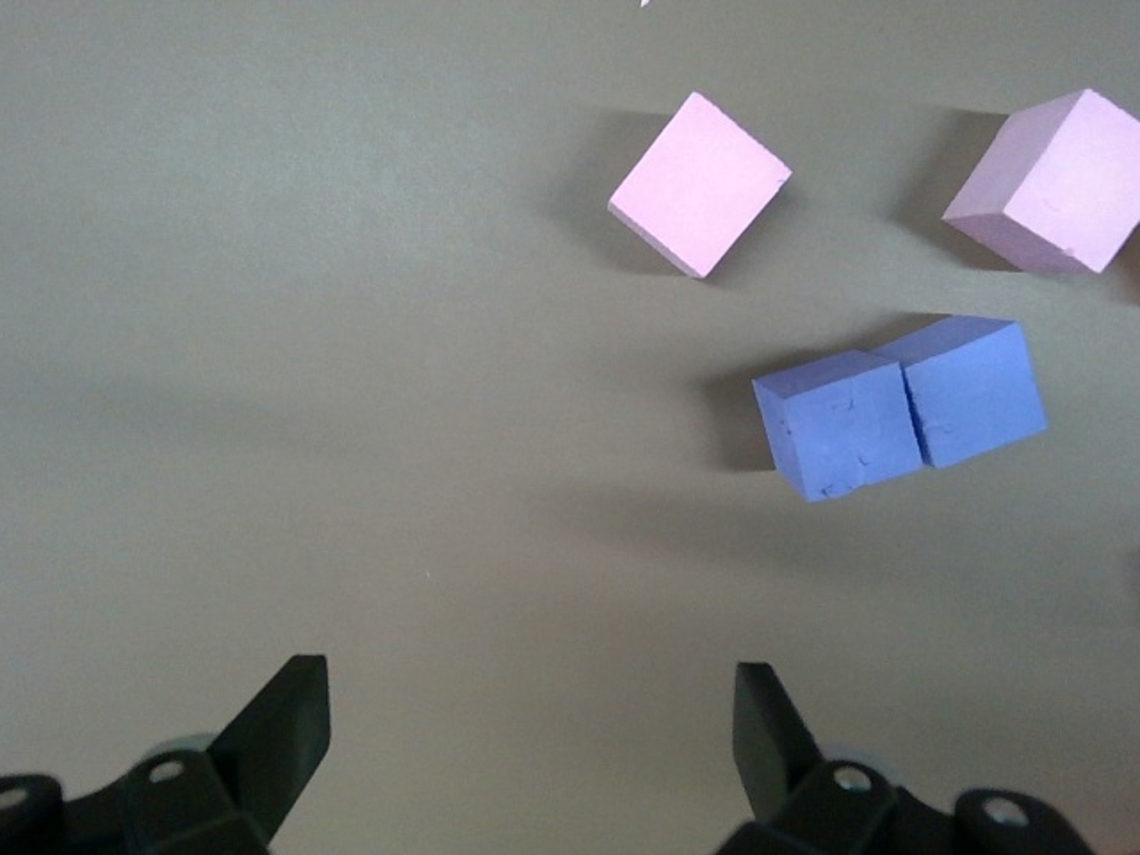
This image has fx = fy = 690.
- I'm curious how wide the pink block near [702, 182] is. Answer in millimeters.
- 58 mm
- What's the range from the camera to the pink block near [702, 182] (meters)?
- Roughly 0.325 m.
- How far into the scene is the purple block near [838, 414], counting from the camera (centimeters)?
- It's roughly 35.1 cm from the lens.
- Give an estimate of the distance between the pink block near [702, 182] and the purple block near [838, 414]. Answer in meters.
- Somewhere around 0.134 m.
